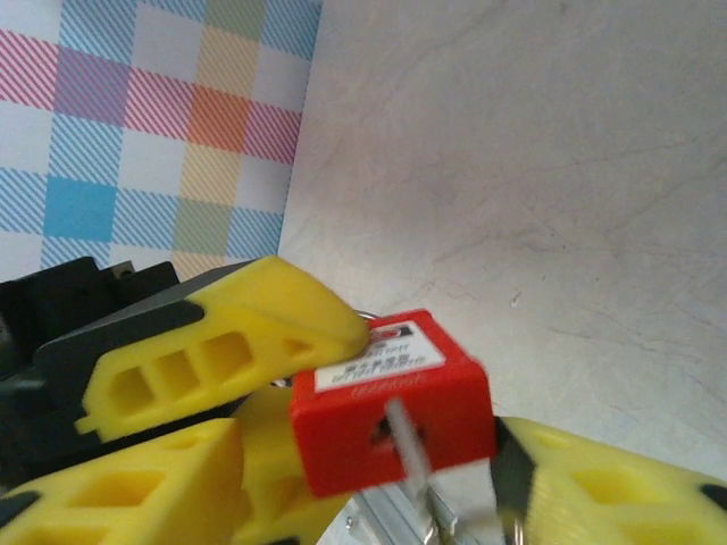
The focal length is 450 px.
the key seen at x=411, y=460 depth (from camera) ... 7.6 cm
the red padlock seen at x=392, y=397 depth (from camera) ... 8.0 cm
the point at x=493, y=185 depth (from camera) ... 31.9 cm
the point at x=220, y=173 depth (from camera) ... 72.3 cm
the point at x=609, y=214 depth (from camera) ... 24.0 cm
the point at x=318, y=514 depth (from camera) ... 10.4 cm
